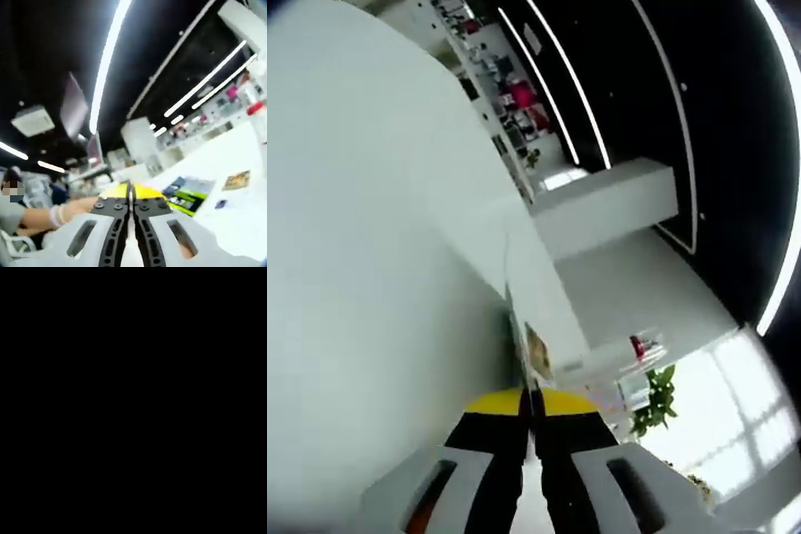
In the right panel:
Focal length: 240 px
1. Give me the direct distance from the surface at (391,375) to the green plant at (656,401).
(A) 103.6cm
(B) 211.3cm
(A) 103.6cm
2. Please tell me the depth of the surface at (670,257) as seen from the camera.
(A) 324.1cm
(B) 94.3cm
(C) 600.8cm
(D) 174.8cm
(A) 324.1cm
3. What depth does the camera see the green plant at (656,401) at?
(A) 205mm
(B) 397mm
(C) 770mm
(C) 770mm
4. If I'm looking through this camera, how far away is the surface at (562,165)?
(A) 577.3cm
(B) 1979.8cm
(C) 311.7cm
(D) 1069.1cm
(A) 577.3cm
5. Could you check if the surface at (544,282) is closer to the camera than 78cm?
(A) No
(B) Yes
(B) Yes
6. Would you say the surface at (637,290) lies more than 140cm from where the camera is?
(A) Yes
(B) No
(A) Yes
